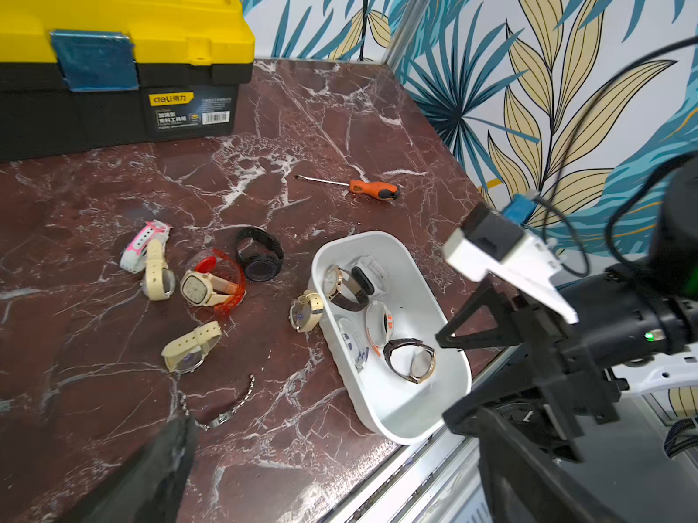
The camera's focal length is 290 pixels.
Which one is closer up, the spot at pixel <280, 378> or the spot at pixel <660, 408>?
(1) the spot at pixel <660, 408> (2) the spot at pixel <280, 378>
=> 2
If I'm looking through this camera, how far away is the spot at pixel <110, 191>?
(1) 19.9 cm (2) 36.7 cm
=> 2
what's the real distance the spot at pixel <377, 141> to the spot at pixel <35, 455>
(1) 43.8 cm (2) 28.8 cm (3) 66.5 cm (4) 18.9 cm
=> 3
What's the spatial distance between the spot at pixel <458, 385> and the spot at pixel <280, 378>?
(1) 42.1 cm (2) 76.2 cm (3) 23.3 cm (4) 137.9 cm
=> 3
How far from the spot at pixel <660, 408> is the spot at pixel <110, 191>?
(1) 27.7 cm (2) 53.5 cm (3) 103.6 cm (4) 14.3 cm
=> 3
